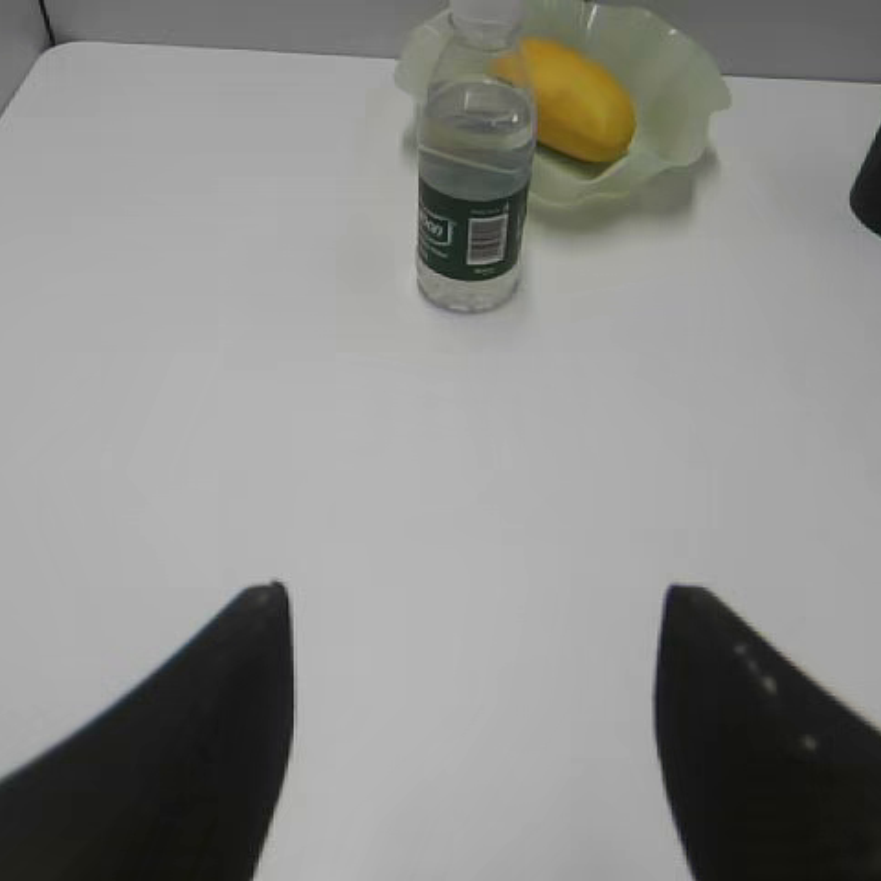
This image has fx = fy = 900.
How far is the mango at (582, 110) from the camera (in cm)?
60.0
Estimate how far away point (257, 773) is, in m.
0.103
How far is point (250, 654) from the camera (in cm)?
9.9
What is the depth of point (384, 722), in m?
0.350
